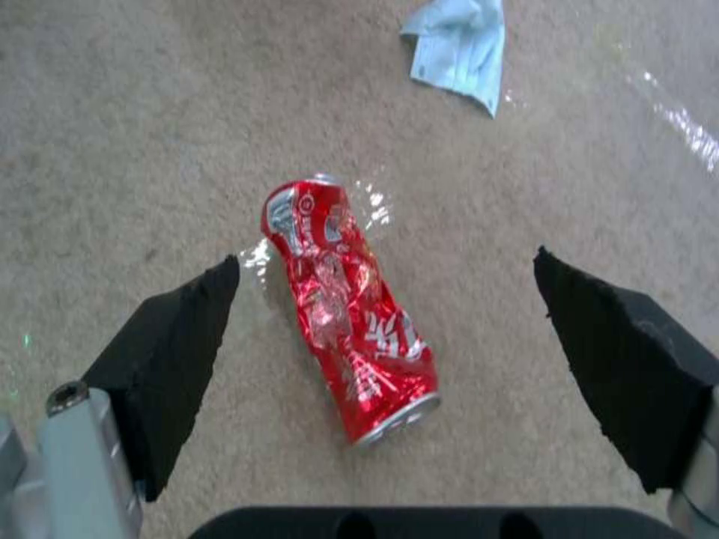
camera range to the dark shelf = Can't see any dark shelf.
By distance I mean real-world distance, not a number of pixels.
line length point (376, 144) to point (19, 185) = 254 mm.
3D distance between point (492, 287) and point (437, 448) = 106 mm.
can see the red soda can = 1.
